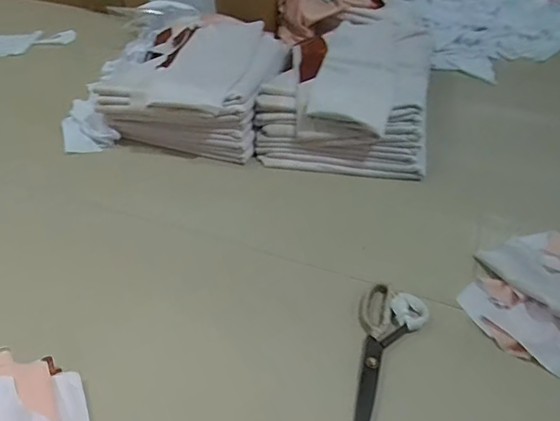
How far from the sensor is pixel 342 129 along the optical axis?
84.3 centimetres

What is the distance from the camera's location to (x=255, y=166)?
908 millimetres

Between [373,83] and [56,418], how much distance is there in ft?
2.351

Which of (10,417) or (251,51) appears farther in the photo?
(251,51)

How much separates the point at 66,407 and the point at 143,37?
0.926 metres

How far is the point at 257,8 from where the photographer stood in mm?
1124

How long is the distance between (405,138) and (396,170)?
0.223 ft

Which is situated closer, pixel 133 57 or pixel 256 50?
pixel 256 50

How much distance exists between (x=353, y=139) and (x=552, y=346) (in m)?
0.431

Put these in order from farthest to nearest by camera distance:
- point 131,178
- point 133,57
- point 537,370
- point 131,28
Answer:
1. point 131,28
2. point 133,57
3. point 131,178
4. point 537,370

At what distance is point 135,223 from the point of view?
0.896 meters

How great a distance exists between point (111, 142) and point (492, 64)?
2.786 feet

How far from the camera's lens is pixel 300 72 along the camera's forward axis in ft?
2.965

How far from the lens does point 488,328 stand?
2.125 ft

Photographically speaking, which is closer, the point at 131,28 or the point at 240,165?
the point at 240,165

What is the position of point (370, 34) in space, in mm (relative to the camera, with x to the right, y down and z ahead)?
(173, -338, 959)

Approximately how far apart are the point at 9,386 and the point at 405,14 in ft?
3.904

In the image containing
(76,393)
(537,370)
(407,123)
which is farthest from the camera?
(407,123)

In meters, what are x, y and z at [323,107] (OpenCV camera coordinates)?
(0.074, -0.177, 0.847)

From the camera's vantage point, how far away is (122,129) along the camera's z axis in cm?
91.7

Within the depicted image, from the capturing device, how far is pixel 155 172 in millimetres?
908

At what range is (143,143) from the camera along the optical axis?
0.929 meters

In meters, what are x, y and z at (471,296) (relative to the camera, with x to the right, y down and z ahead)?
(0.263, 0.118, 0.688)
